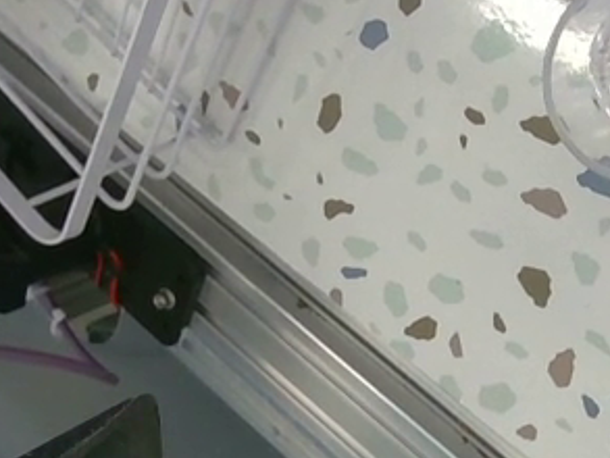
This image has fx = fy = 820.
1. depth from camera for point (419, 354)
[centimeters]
40.8 cm.
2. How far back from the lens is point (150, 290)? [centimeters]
51.1 cm.
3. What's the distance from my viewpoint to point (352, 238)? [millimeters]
414 mm.
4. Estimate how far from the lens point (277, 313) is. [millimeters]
459 mm.
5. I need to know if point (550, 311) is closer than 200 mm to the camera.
No.
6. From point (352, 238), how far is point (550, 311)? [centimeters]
10.8 cm.
